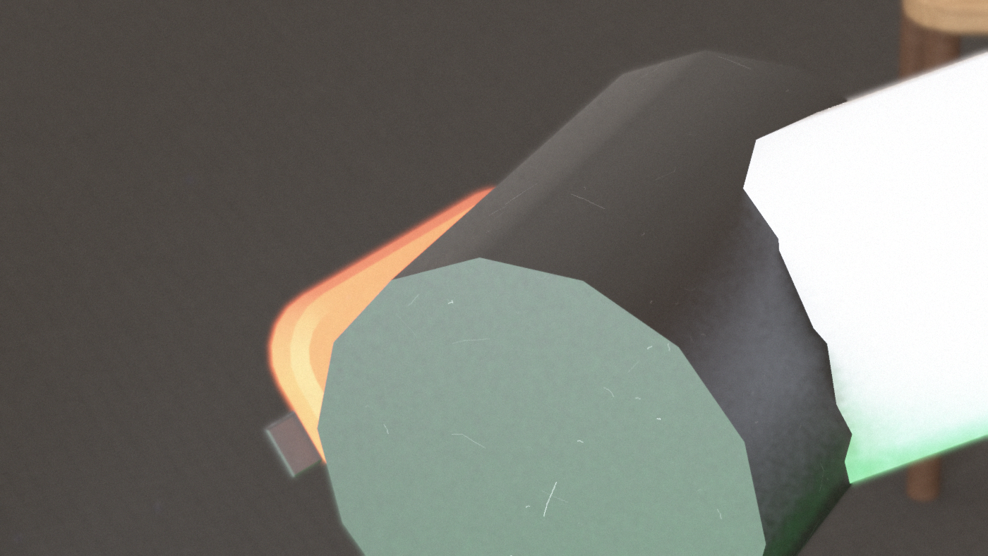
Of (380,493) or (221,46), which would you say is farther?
(221,46)

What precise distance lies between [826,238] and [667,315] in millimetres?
37

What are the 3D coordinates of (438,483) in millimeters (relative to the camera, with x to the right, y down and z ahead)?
(-9, 32, 487)

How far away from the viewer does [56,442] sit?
2781mm

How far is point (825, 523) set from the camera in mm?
2629

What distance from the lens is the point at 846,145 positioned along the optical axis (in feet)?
1.611

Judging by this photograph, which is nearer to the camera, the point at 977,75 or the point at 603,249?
the point at 603,249

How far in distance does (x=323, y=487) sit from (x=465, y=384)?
2236 mm

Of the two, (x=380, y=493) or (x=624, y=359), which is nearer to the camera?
(x=624, y=359)

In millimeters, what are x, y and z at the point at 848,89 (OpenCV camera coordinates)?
(383, -204, 3391)

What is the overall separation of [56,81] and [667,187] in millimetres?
3032

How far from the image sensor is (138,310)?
2993 millimetres

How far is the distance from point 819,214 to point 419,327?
0.065 meters

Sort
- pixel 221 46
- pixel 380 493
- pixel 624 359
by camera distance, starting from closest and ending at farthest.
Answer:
pixel 624 359
pixel 380 493
pixel 221 46

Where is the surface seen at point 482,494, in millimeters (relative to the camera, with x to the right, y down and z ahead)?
(-2, 33, 484)

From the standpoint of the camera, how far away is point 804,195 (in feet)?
1.597

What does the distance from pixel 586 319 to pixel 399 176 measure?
2778mm

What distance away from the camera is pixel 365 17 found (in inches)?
141.64

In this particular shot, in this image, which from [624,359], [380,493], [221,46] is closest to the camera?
[624,359]

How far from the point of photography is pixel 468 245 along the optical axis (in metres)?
0.474

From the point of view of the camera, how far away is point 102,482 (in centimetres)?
271.8

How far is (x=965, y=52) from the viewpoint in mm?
3468

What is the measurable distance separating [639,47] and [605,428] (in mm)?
3052
